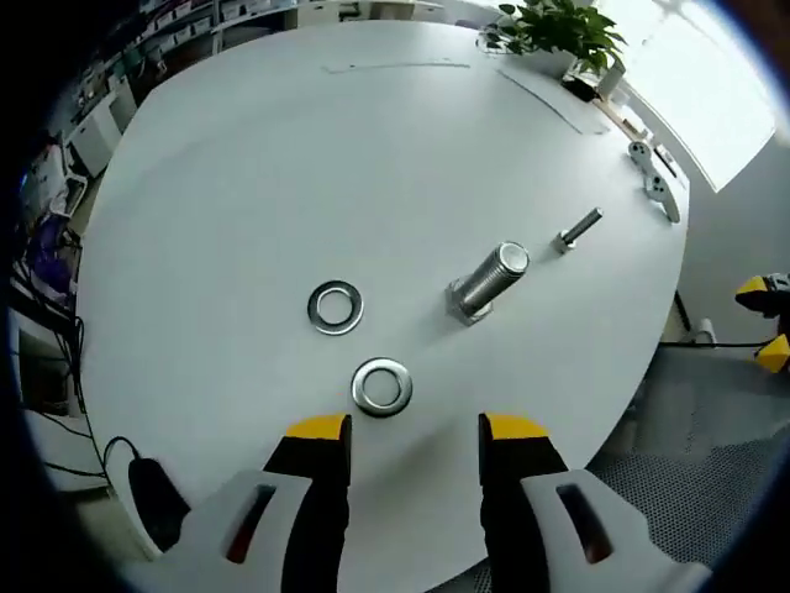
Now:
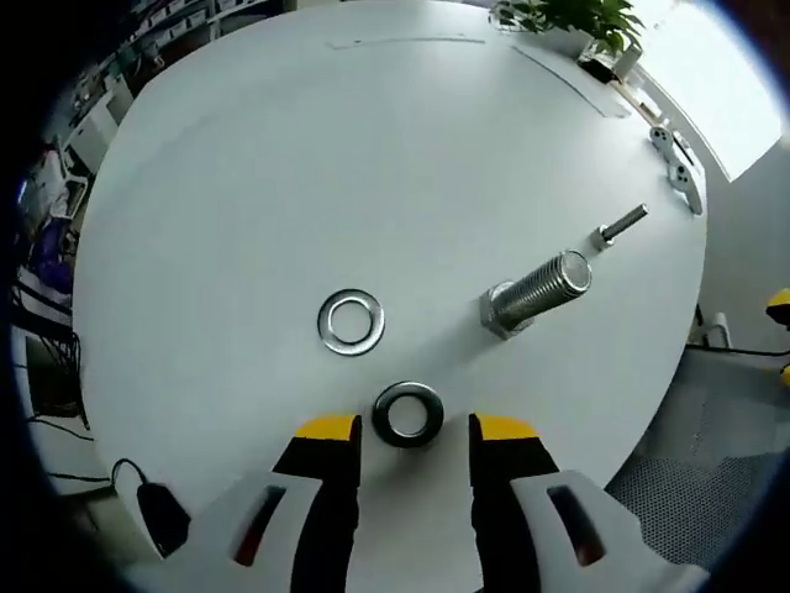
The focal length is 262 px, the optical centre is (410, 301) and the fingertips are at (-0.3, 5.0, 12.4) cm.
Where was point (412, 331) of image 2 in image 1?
[388, 315]
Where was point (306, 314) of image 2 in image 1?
[298, 301]
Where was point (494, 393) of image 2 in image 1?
[461, 374]
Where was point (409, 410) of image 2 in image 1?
[382, 383]
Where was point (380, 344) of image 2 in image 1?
[360, 325]
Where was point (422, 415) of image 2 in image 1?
[394, 388]
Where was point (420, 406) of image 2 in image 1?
[391, 379]
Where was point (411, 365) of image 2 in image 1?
[386, 343]
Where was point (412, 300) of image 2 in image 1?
[389, 290]
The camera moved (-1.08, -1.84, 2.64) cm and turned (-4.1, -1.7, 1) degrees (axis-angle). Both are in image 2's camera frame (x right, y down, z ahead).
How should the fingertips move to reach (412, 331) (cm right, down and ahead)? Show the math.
Match in image 1: (388, 315)
Lens distortion: small
With the camera's turn undone = (388, 315) rotated by (4.1, 1.7, -1) degrees = (396, 297)
Parallax in y = 297 − 331 = -34 px
Pixels from centre = 297 − 301 = -4 px
Depth = (focal length × move down − pixels from centre × move ahead) / parallax = (262 × (-1.84) − (-4) × 2.64) / (-34) = (-482.08 − (-10.56)) / (-34) = -471.52 / (-34) = 13.9 cm
Right of the camera = (x − centre x) × depth / focal length = (412 − 410) × 13.9 / 262 = 0.1 cm
Down from the camera = (y − centre y) × depth / focal length = (331 − 301) × 13.9 / 262 = 1.6 cm
Offset = (right, down, depth) − fingertips = (0.1, 1.6, 13.9) − (-0.3, 5.0, 12.4) = (0.4, -3.4, 1.5) cm
Is that point where the fingertips would close? no
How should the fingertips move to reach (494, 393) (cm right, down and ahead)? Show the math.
Match in image 1: (461, 374)
Lens distortion: too large to triangulate
Depth ≈ 13.8 cm
Right of the camera ≈ 4.8 cm
Down from the camera ≈ 5.3 cm
Offset = (right, down, depth) − fingertips = (4.8, 5.3, 13.8) − (-0.3, 5.0, 12.4) = (5.1, 0.3, 1.4) cm
Is that point where the fingertips would close? no
